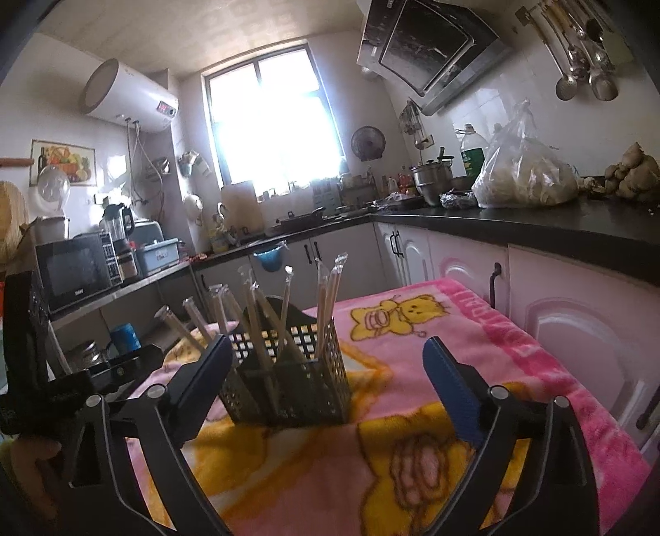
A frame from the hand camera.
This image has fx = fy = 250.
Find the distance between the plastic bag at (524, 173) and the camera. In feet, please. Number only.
1.2

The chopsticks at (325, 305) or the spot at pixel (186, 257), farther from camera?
spot at pixel (186, 257)

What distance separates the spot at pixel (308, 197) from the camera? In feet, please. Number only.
6.7

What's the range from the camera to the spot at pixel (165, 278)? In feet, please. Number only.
5.2

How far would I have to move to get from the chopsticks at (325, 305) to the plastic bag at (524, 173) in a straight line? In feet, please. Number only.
1.5

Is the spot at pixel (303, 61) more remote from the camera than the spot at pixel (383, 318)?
yep

